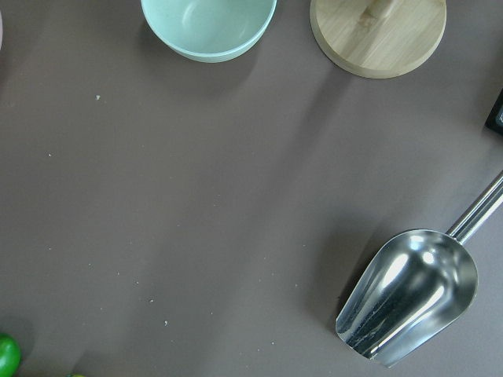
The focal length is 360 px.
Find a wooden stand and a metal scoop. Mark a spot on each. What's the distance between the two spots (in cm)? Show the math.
Wooden stand: pixel (374, 38), depth: about 39.7 cm
Metal scoop: pixel (418, 284), depth: about 36.6 cm
Gap in the image plane: about 26.3 cm
Depth gap = 39.7 - 36.6 = 3.1 cm
Total distance = sqrt(gap in the image plane^2 + depth gap^2) = sqrt(26.3^2 + 3.1^2) = 26.5 cm
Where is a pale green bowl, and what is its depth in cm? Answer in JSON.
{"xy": [207, 31], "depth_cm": 40.5}
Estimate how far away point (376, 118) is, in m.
0.40
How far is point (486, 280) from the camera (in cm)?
38.3
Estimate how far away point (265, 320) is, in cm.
38.1
